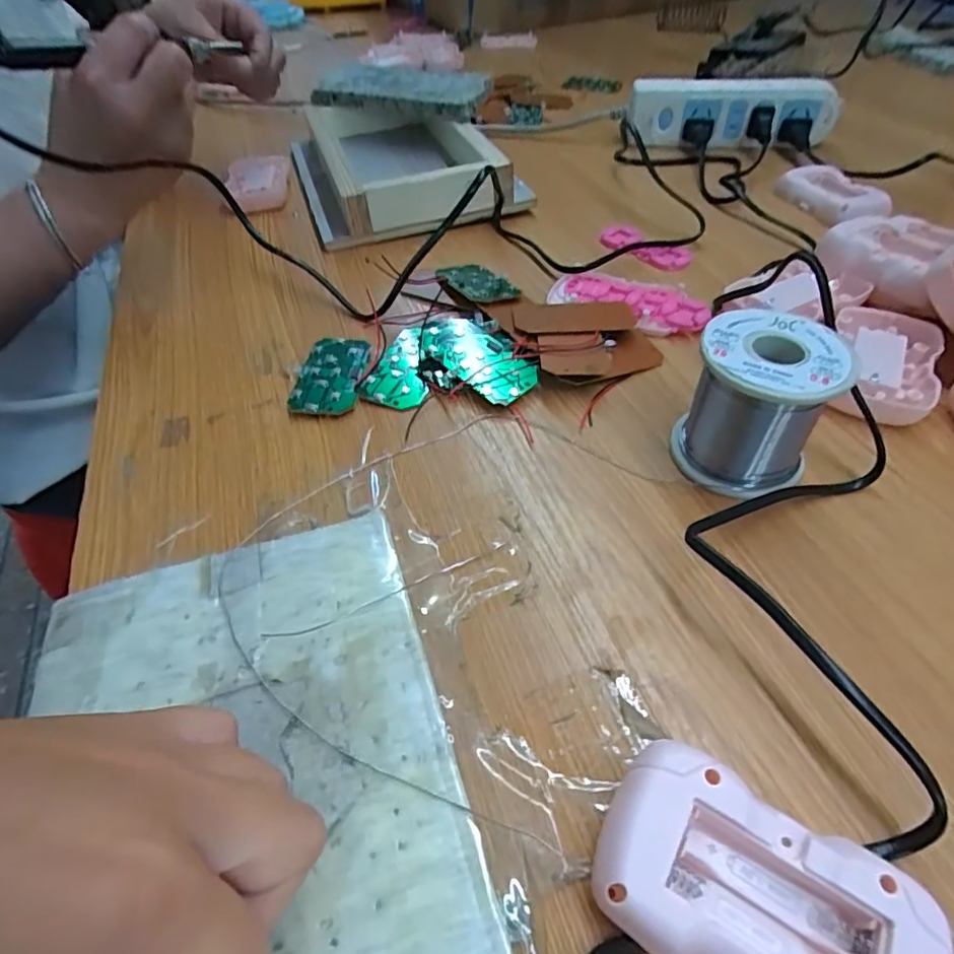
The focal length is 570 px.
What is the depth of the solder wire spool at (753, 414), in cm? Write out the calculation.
Edges: (792, 314), (736, 498)
Actual size ≈ 9.0 cm
Apparent size = √((792 − 736)² + (498 − 314)²) = 192 px
Depth = focal length × actual size / apparent size = 570 × 9.0 / 192 = 26.7 cm
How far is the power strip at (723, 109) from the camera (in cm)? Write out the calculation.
Edges: (627, 113), (839, 113)
Actual size ≈ 20.4 cm
Apparent size = 839 − 627 = 212 px
Depth = focal length × actual size / apparent size = 570 × 20.4 / 212 = 54.8 cm
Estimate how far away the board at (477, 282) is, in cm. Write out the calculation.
Edges: (443, 268), (510, 300)
Actual size ≈ 5.2 cm
Apparent size = √((510 − 443)² + (300 − 268)²) = 74 px
Depth = focal length × actual size / apparent size = 570 × 5.2 / 74 = 40.1 cm
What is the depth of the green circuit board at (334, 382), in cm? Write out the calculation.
Edges: (289, 411), (369, 344)
Actual size ≈ 6.2 cm
Apparent size = √((369 − 289)² + (411 − 344)²) = 104 px
Depth = focal length × actual size / apparent size = 570 × 6.2 / 104 = 34.0 cm
